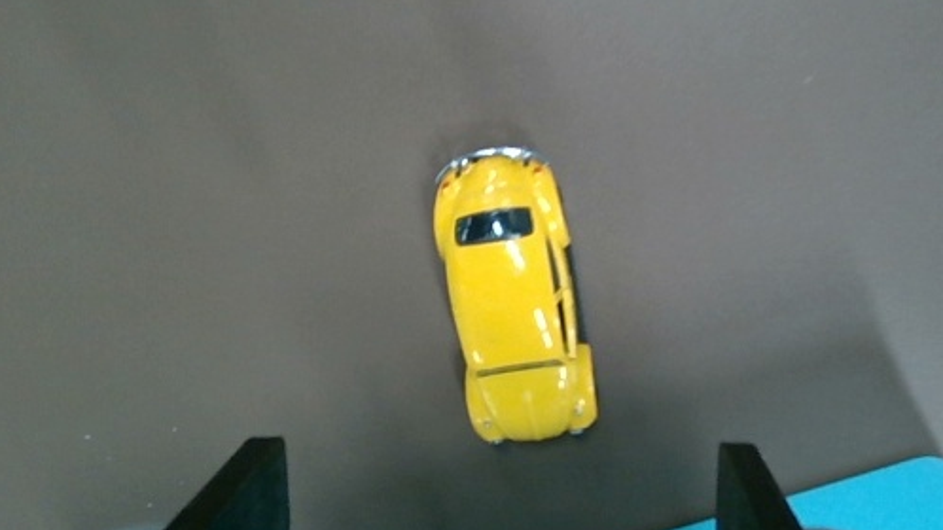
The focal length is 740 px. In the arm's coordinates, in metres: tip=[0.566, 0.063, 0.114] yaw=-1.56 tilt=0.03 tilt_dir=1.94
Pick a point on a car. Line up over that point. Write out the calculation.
Car: at (500, 216)
Where the gripper would land: (530, 338)
Gap right in the picture ≈ -0.010 m
Gap up in the picture ≈ 0.040 m
Picture right, in the arm's axes = (cos(yaw), sin(yaw)) = (cos(-1.56), sin(-1.56)) = (0.011, -1.000)
Picture up, in the arm's axes = (-sin(yaw), cos(yaw)) = (1.000, 0.011)
Move = gap right × picture right + gap up × picture up = -0.010 × (0.011, -1.000) + 0.040 × (1.000, 0.011) = (0.040, 0.010) m
Target = tip + move = (0.566, 0.063) + (0.040, 0.010) = (0.606, 0.073) m
Distance to move = √(0.040² + 0.010²) = 0.041 m
Lined up already (within 0.02 m)? 0.041 ≥ 0.02, so no
